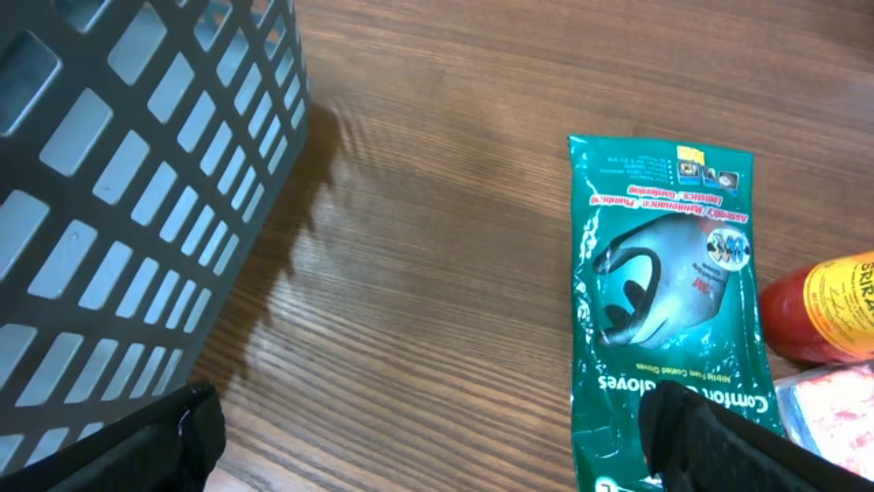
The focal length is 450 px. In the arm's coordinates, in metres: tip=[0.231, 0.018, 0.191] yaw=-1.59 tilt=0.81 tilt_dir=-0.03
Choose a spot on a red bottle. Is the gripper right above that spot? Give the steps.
Red bottle: at (817, 302)
Spot straight below the gripper: (431, 408)
Gap right in the picture ≈ 0.229 m
Gap up in the picture ≈ 0.059 m
Picture right, in the arm's axes = (cos(yaw), sin(yaw)) = (cos(-1.59), sin(-1.59)) = (-0.019, -1.000)
Picture up, in the arm's axes = (-sin(yaw), cos(yaw)) = (1.000, -0.019)
Move = gap right * picture right + gap up * picture up = 0.229 * (-0.019, -1.000) + 0.059 * (1.000, -0.019) = (0.055, -0.230) m
Goal = tip + move = (0.231, 0.018) + (0.055, -0.230) = (0.286, -0.212) m
Distance to move = sqrt(0.055^2 + (-0.230)^2) = 0.236 m
Lined up (within 0.02 m)? 0.236 >= 0.02, so no
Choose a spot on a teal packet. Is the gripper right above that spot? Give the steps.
Teal packet: at (665, 305)
Spot straight below the gripper: (431, 408)
Gap right in the picture ≈ 0.156 m
Gap up in the picture ≈ 0.066 m
Picture right, in the arm's axes = (cos(yaw), sin(yaw)) = (cos(-1.59), sin(-1.59)) = (-0.019, -1.000)
Picture up, in the arm's axes = (-sin(yaw), cos(yaw)) = (1.000, -0.019)
Move = gap right * picture right + gap up * picture up = 0.156 * (-0.019, -1.000) + 0.066 * (1.000, -0.019) = (0.063, -0.157) m
Goal = tip + move = (0.231, 0.018) + (0.063, -0.157) = (0.294, -0.139) m
Distance to move = sqrt(0.063^2 + (-0.157)^2) = 0.169 m
Lined up (within 0.02 m)? 0.169 >= 0.02, so no
